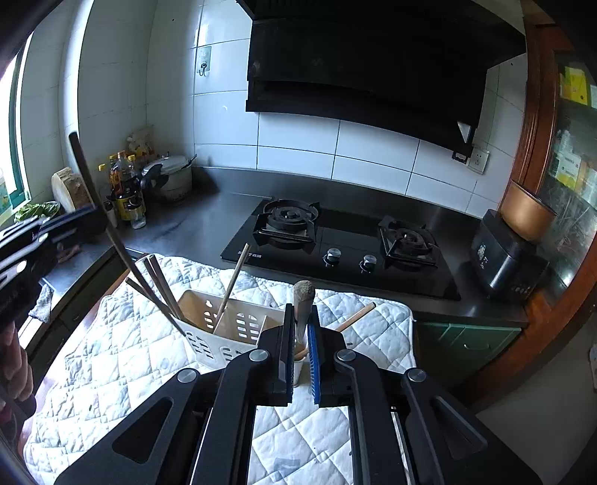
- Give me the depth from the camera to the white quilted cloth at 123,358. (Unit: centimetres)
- 33.1 centimeters
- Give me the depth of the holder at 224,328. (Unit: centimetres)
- 33.6 centimeters
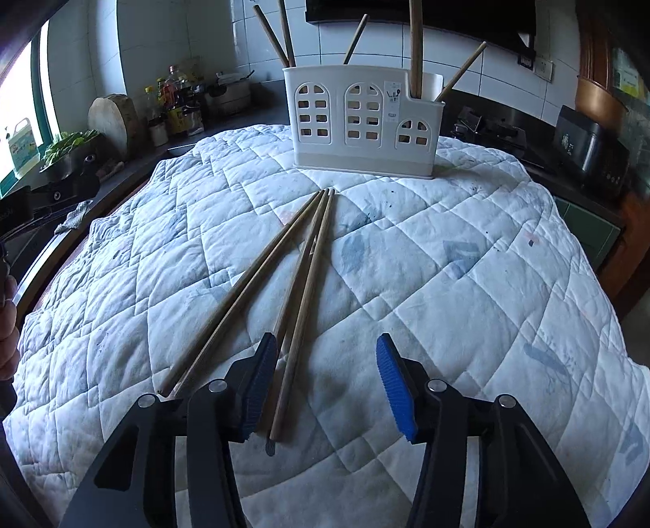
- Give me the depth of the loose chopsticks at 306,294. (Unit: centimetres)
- 17.3 centimeters
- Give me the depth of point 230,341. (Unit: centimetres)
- 15.3 centimeters
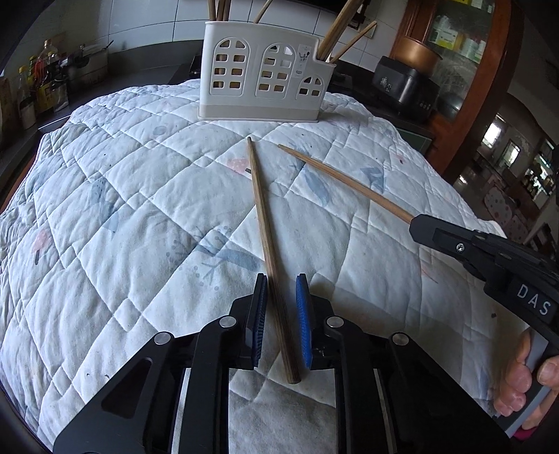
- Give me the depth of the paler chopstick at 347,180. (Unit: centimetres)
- 21.2 centimeters
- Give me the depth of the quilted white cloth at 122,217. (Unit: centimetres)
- 13.7 centimeters
